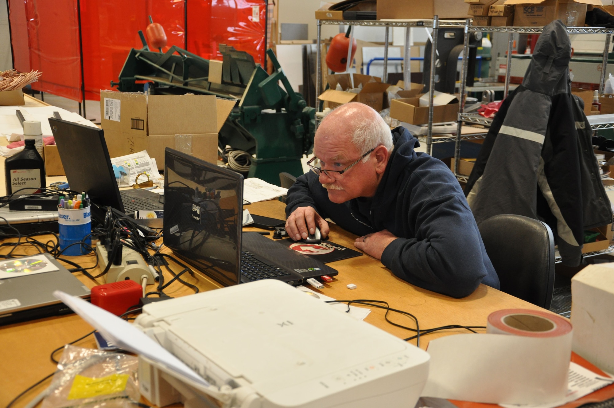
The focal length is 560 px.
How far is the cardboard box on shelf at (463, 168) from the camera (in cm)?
327.9
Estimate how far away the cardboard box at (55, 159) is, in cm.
240.6
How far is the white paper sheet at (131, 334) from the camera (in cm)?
70.3
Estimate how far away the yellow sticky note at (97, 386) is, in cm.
92.3
